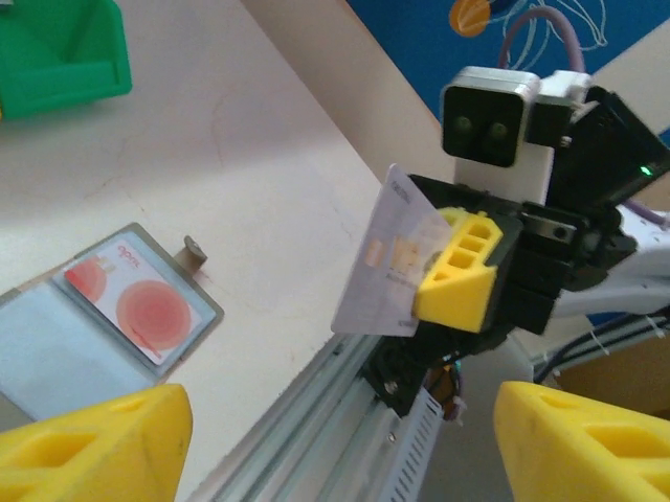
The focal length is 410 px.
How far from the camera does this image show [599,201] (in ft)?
0.834

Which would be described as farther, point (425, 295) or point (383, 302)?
point (425, 295)

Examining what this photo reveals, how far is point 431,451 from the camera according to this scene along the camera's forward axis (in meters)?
0.436

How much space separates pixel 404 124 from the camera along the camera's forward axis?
0.732 m

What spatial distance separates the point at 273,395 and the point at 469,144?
0.798ft

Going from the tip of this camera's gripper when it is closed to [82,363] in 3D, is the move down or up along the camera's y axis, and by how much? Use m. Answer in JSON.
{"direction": "down", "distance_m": 0.033}

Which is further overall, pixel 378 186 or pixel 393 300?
pixel 378 186

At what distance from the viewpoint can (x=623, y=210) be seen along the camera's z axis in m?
0.370

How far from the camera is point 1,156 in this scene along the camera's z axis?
28.3cm

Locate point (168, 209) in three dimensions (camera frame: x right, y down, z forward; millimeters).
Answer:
(-147, -36, 360)

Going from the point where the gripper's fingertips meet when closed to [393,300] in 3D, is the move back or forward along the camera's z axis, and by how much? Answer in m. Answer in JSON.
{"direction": "forward", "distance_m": 0.064}

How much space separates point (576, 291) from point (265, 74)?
514 mm

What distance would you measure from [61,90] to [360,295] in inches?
11.97

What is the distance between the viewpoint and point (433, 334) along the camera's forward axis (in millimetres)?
447

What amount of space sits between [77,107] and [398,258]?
340 mm

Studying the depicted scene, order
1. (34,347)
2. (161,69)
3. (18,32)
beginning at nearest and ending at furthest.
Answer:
1. (34,347)
2. (18,32)
3. (161,69)

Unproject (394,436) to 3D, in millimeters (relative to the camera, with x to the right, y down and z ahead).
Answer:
(58, 183, 404)

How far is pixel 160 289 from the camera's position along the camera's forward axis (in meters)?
0.305

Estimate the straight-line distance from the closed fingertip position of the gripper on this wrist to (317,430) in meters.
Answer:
0.280

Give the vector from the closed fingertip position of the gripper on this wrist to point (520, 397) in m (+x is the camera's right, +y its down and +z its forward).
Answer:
(0.036, -0.005, -0.011)

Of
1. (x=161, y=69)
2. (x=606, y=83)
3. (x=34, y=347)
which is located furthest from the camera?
(x=606, y=83)

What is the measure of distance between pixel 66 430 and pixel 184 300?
0.832ft

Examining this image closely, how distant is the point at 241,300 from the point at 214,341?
0.166 ft

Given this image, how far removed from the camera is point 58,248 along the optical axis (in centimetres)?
27.7

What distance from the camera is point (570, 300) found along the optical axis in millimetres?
422

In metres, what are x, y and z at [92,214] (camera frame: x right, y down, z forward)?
(-0.183, -0.027, 0.308)
